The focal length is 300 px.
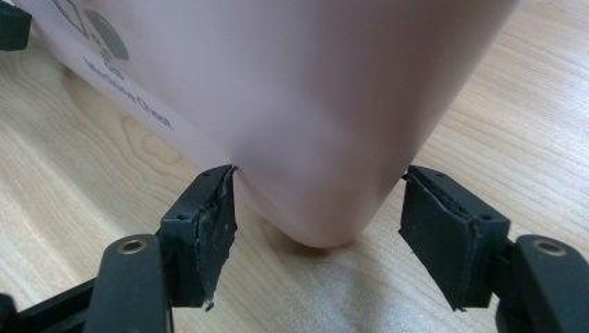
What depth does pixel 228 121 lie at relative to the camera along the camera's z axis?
0.257 ft

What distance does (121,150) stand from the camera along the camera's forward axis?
0.154 meters

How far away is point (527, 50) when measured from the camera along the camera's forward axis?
0.677 feet

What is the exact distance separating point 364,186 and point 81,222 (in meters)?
0.127

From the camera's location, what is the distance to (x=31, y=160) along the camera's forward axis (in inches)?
5.84

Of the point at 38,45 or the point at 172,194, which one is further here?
the point at 38,45

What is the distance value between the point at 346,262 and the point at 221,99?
87 millimetres

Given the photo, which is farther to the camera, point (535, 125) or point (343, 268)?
point (535, 125)

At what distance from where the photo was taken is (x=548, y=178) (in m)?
0.150

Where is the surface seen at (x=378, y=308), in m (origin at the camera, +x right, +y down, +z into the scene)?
(0.033, 0.055, 0.117)

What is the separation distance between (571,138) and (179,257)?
0.205 meters

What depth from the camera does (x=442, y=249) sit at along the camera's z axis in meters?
0.077

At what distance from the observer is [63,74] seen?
18.2cm

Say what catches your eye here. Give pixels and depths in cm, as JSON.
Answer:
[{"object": "pink box", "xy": [313, 125], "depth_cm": 6.0}]

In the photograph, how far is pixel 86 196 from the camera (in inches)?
5.49

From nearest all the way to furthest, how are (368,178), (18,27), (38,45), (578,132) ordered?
1. (368,178)
2. (18,27)
3. (578,132)
4. (38,45)

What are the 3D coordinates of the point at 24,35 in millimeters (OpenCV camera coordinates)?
(-127, -62, 142)
